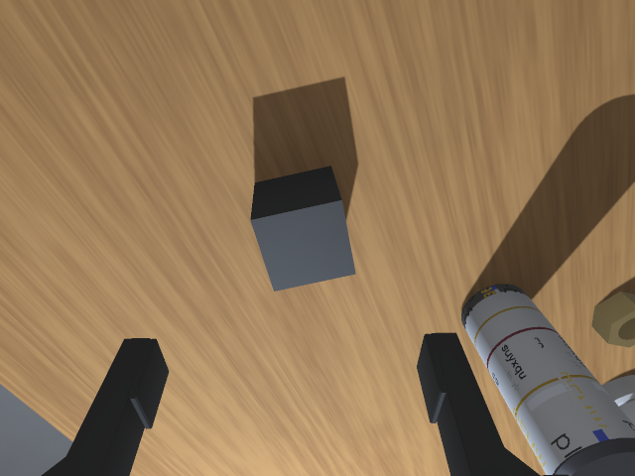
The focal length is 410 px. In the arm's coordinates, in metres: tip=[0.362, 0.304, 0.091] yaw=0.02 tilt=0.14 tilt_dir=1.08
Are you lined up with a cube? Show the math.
Cube: at (302, 228)
Where the gripper would land: (286, 230)
Gap right in the picture ≈ 0.009 m
Gap up in the picture ≈ 0.001 m
Picture right, in the arm's axes = (cos(yaw), sin(yaw)) = (cos(0.02), sin(0.02)) = (1.000, 0.020)
Picture up, in the arm's axes = (-sin(yaw), cos(yaw)) = (-0.020, 1.000)
Move = gap right * picture right + gap up * picture up = 0.009 * (1.000, 0.020) + 0.001 * (-0.020, 1.000) = (0.009, 0.001) m
Target = tip + move = (0.362, 0.304) + (0.009, 0.001) = (0.371, 0.305) m
Distance to move = sqrt(0.009^2 + 0.001^2) = 0.009 m
Lined up (within 0.02 m)? 0.009 < 0.02, so yes
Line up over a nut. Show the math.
Nut: at (614, 318)
Where the gripper would land: (286, 230)
Gap right in the picture ≈ 0.250 m
Gap up in the picture ≈ -0.112 m
Picture right, in the arm's axes = (cos(yaw), sin(yaw)) = (cos(0.02), sin(0.02)) = (1.000, 0.020)
Picture up, in the arm's axes = (-sin(yaw), cos(yaw)) = (-0.020, 1.000)
Move = gap right * picture right + gap up * picture up = 0.250 * (1.000, 0.020) + (-0.112) * (-0.020, 1.000) = (0.252, -0.107) m
Target = tip + move = (0.362, 0.304) + (0.252, -0.107) = (0.614, 0.197) m
Distance to move = sqrt(0.252^2 + (-0.107)^2) = 0.274 m
Lined up to begin with (within 0.02 m)? 0.274 >= 0.02, so no
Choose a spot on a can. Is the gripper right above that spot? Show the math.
Can: at (549, 387)
Where the gripper would land: (286, 230)
Gap right in the picture ≈ 0.144 m
Gap up in the picture ≈ -0.086 m
Picture right, in the arm's axes = (cos(yaw), sin(yaw)) = (cos(0.02), sin(0.02)) = (1.000, 0.020)
Picture up, in the arm's axes = (-sin(yaw), cos(yaw)) = (-0.020, 1.000)
Move = gap right * picture right + gap up * picture up = 0.144 * (1.000, 0.020) + (-0.086) * (-0.020, 1.000) = (0.146, -0.083) m
Target = tip + move = (0.362, 0.304) + (0.146, -0.083) = (0.508, 0.221) m
Distance to move = sqrt(0.146^2 + (-0.083)^2) = 0.168 m
Lined up (within 0.02 m)? 0.168 >= 0.02, so no
